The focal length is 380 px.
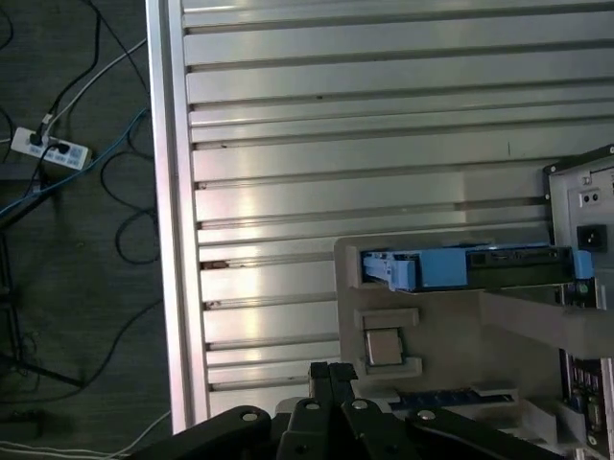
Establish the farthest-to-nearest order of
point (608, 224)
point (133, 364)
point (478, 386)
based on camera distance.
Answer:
point (133, 364), point (478, 386), point (608, 224)

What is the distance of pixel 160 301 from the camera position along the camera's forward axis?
1200mm

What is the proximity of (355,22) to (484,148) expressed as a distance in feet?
0.610

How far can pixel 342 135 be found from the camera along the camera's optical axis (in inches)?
15.30

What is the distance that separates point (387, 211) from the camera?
15.12 inches

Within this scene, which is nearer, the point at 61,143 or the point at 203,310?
the point at 203,310

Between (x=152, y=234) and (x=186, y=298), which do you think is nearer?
(x=186, y=298)

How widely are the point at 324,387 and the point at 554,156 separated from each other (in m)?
0.380

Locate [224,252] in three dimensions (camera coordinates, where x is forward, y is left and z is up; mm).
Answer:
(379, 79, -18)

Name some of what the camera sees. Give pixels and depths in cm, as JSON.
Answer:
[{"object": "slatted worktop", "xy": [365, 106], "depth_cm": 38.7}, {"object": "disk", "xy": [470, 267], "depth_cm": 22.4}]

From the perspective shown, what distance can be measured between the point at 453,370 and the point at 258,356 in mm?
191

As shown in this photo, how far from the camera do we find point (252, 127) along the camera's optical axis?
38.5cm

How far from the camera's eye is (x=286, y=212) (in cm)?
38.1

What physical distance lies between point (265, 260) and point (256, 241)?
0.066ft

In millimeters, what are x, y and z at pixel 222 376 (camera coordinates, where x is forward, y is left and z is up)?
(373, 81, -140)

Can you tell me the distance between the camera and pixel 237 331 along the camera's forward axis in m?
0.375

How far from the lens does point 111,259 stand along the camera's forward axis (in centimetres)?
120.2

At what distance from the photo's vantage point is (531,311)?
29.1 centimetres
